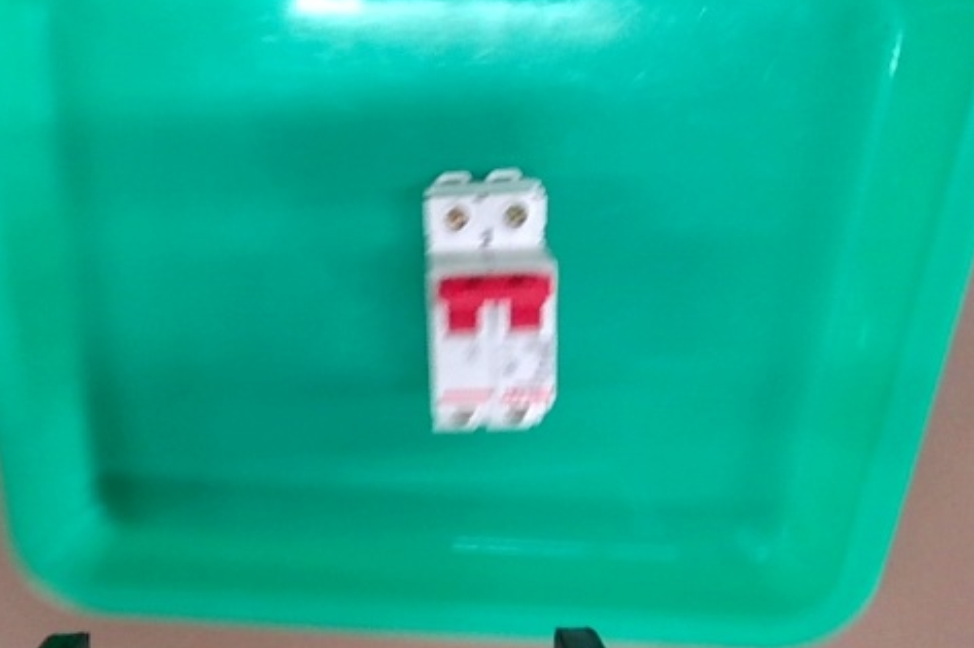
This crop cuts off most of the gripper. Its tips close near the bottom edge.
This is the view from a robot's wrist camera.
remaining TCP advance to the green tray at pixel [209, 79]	12.5 centimeters.
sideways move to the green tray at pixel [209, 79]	4.5 centimeters left.
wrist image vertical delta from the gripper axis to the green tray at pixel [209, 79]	14.1 centimeters up.
